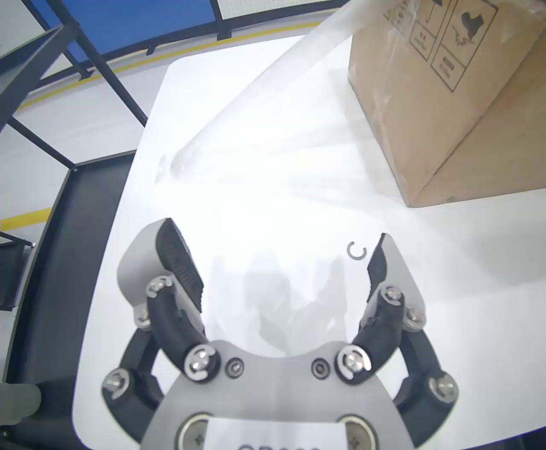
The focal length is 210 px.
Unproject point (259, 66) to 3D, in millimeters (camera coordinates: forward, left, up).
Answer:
(347, 35, 279)

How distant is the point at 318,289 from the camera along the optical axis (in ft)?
0.600

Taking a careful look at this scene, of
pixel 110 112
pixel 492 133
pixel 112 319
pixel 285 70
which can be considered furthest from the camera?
pixel 110 112

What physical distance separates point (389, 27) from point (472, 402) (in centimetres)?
32.0

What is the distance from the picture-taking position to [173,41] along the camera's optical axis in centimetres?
184.0

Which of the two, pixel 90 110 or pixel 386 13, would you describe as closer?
pixel 386 13

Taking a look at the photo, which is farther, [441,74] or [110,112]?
[110,112]

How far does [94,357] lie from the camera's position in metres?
0.180

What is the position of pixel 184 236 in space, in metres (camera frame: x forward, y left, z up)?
(0.224, 0.105, -0.012)

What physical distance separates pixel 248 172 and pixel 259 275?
0.127 m

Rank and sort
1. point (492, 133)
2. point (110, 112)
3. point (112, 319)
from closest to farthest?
point (492, 133) → point (112, 319) → point (110, 112)

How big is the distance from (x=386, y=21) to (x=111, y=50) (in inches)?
105.67

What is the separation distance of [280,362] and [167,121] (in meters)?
0.376

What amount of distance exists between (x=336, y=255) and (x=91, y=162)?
849mm

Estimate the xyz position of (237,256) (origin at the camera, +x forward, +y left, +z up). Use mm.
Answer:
(207, 41, -32)

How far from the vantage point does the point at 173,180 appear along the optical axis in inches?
10.26

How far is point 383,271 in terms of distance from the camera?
0.098 metres

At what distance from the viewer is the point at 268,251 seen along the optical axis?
0.205 metres

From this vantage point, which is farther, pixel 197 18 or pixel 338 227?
pixel 197 18

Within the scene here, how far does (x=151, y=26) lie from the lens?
162.4 cm

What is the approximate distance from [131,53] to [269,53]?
7.965ft

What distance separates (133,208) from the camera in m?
0.249

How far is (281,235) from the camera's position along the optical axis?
0.210m
